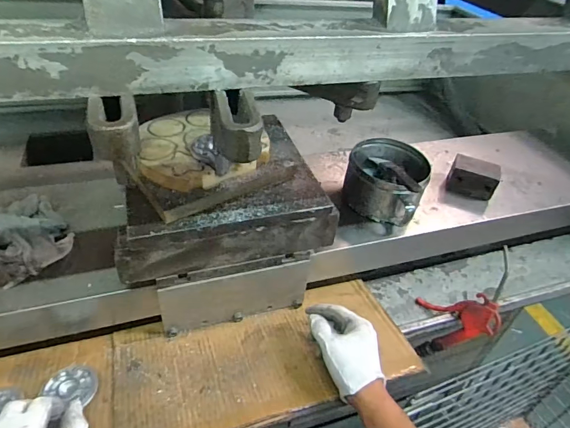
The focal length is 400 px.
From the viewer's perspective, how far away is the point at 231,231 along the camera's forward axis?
1.635ft

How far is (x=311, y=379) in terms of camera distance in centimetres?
54.3

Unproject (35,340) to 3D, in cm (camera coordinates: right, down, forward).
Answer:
(-33.8, 17.0, 55.3)

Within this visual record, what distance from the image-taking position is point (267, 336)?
0.598m

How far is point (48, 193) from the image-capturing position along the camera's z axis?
2.078 ft

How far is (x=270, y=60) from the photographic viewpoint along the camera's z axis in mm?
305

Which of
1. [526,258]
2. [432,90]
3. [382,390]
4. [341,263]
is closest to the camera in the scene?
[382,390]

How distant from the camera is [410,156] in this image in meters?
0.717

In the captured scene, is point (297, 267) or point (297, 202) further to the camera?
point (297, 267)

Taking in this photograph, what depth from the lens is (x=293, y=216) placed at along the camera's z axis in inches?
20.21

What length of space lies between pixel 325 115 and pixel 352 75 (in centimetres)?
85.3

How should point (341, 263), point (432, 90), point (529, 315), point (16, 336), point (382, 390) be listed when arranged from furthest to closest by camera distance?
point (529, 315) → point (432, 90) → point (341, 263) → point (16, 336) → point (382, 390)

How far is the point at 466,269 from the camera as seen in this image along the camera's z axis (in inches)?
31.77

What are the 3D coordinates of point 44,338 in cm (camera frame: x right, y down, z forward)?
(-32.9, 17.0, 55.9)

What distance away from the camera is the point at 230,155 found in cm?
27.7

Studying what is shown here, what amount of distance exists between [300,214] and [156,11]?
0.978 ft

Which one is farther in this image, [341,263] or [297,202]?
[341,263]

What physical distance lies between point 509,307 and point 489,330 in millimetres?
131

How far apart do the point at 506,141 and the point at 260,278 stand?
66.8cm

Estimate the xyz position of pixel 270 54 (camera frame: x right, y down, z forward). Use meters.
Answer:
(-0.011, -0.123, 0.302)

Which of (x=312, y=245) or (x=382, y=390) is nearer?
(x=382, y=390)

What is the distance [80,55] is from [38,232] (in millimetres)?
360

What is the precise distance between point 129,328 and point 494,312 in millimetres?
561
